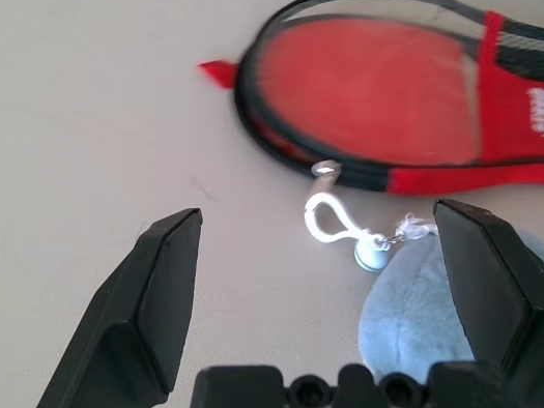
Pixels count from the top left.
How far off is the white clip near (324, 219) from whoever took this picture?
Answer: 23.1 centimetres
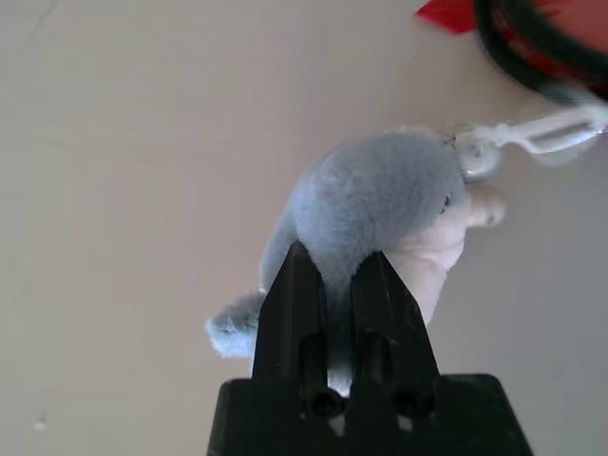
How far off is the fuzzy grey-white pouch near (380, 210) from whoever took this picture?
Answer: 10.6 centimetres
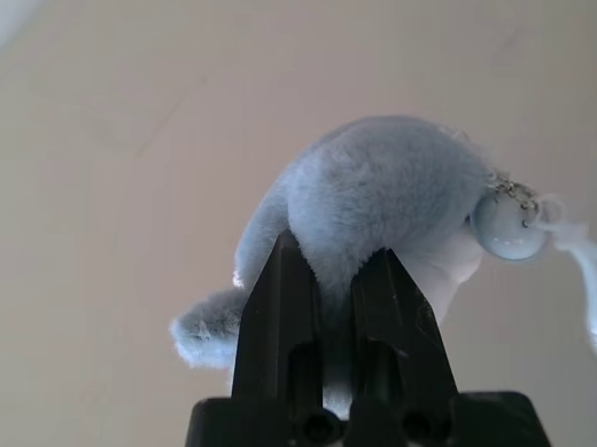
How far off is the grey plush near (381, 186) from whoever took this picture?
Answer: 10.8 centimetres
